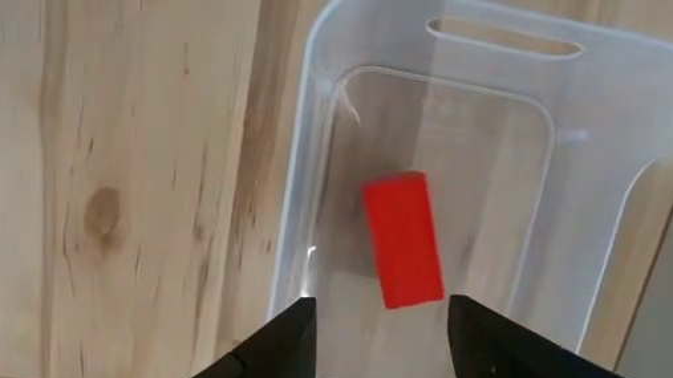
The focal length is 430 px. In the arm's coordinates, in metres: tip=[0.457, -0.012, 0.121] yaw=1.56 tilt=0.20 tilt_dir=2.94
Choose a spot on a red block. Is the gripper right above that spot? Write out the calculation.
Red block: at (396, 196)
Spot straight below the gripper: (357, 236)
Gap right in the image ≈ 0.015 m
Gap up in the image ≈ 0.023 m
Image right, in the arm's axes = (cos(yaw), sin(yaw)) = (cos(1.56), sin(1.56)) = (0.011, 1.000)
Image up, in the arm's axes = (-sin(yaw), cos(yaw)) = (-1.000, 0.011)
Move = gap right * image right + gap up * image up = 0.015 * (0.011, 1.000) + 0.023 * (-1.000, 0.011) = (-0.023, 0.015) m
New position = tip + move = (0.457, -0.012) + (-0.023, 0.015) = (0.434, 0.003) m
Length of the move = sqrt((-0.023)^2 + 0.015^2) = 0.027 m
Lined up (within 0.02 m)? 0.027 >= 0.02, so no
